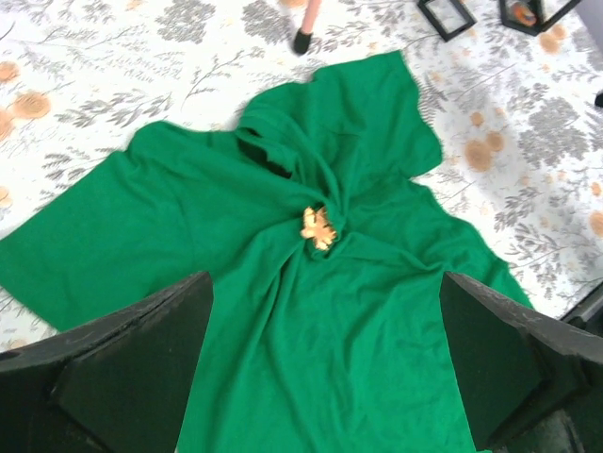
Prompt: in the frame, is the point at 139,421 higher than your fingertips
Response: No.

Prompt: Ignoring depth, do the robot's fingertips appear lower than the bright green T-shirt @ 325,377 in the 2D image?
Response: No.

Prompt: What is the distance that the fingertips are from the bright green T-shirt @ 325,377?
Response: 272mm away.

